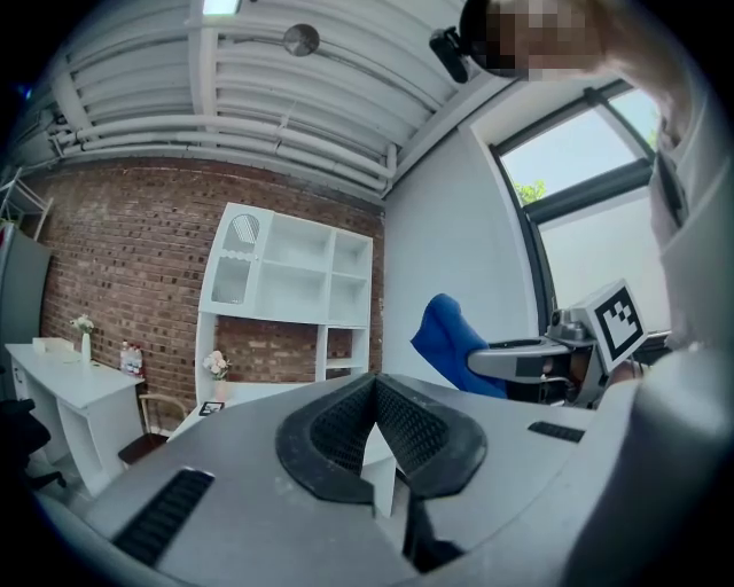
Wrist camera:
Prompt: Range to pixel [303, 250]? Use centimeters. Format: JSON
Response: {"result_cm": 120.6}

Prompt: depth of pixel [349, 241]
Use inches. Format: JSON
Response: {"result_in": 48.3}

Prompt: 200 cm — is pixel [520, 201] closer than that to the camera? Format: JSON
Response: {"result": true}

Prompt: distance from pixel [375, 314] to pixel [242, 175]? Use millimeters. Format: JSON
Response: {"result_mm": 1682}

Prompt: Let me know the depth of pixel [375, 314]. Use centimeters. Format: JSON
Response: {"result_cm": 150.6}

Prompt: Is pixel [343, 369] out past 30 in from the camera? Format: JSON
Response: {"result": true}

